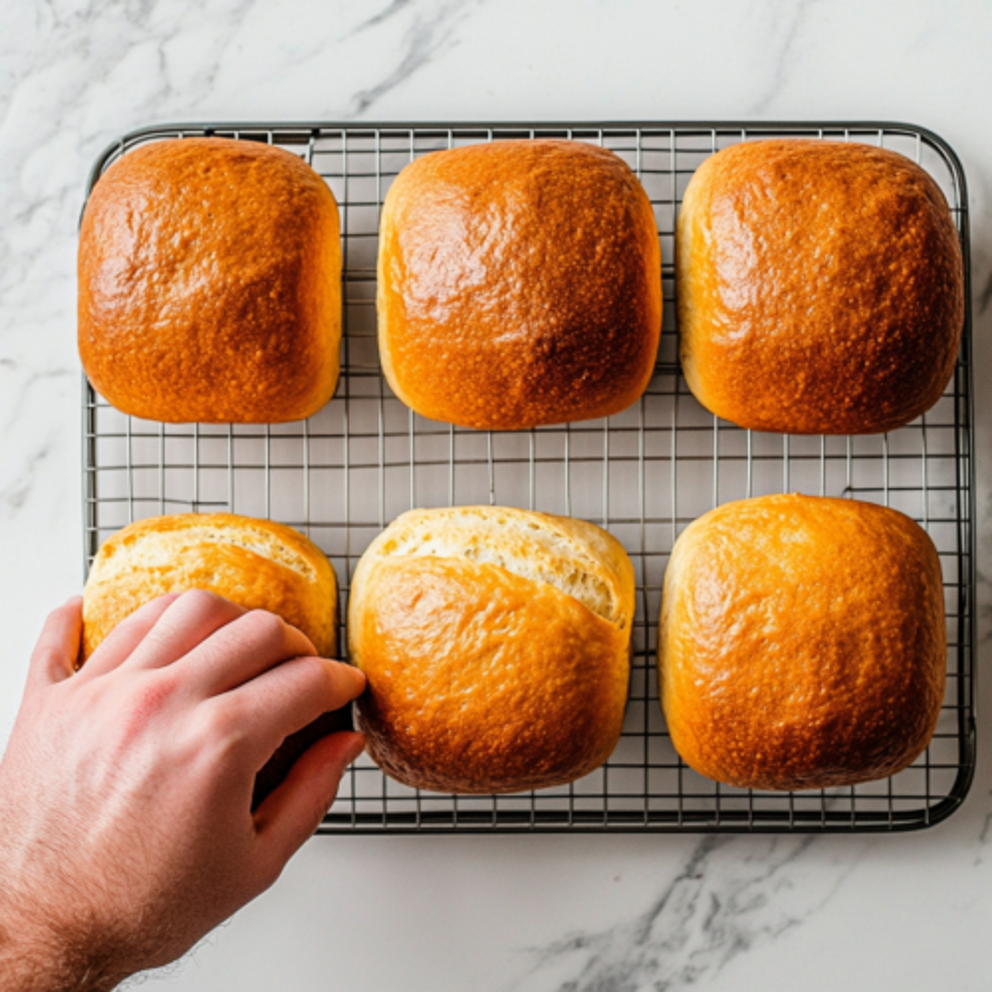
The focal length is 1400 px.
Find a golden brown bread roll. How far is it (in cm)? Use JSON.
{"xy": [802, 643], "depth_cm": 50.1}
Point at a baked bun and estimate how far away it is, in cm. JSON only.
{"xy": [818, 288], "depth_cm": 50.9}
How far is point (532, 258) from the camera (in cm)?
50.9
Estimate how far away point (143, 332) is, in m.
0.518
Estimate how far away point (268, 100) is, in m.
0.574
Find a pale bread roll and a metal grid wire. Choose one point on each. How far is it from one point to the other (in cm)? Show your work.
Pale bread roll: at (213, 570), depth ≈ 50.8 cm
Metal grid wire: at (572, 481), depth ≈ 57.3 cm
Gap across the image ≈ 13.8 cm
Depth gap = 57.3 - 50.8 = 6.5 cm
Total distance = √(gap across the image² + depth gap²) = √(13.8² + 6.5²) = 15.3 cm
